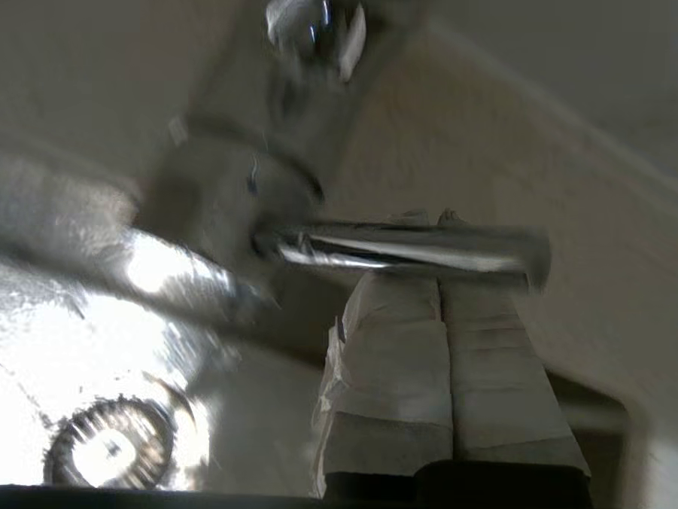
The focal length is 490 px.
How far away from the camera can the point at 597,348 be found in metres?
0.285

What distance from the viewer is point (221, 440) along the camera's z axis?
15.06 inches

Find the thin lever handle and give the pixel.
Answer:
[410,248]

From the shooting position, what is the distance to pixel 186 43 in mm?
227

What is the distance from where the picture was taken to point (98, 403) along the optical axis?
36.0 cm

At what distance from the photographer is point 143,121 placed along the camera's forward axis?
8.97 inches

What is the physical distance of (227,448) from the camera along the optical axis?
38.2 cm

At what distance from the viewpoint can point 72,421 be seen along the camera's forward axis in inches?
13.87

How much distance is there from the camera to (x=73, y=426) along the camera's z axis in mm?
351
